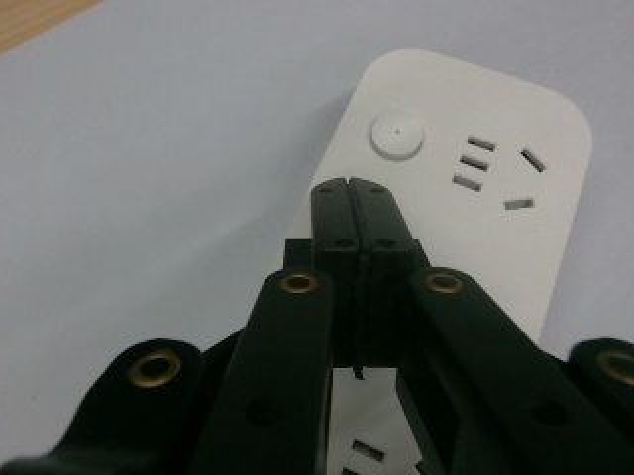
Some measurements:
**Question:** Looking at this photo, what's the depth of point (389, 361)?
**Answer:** 8.7 cm

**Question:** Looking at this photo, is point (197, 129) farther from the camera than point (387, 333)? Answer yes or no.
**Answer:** Yes

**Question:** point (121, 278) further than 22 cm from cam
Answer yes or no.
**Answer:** No

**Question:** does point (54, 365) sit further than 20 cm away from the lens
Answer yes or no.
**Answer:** No

